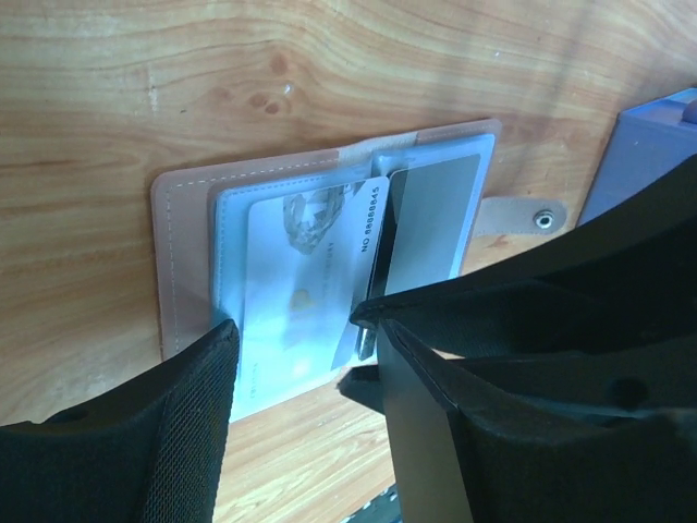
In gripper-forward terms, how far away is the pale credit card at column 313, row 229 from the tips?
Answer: 2.6 centimeters
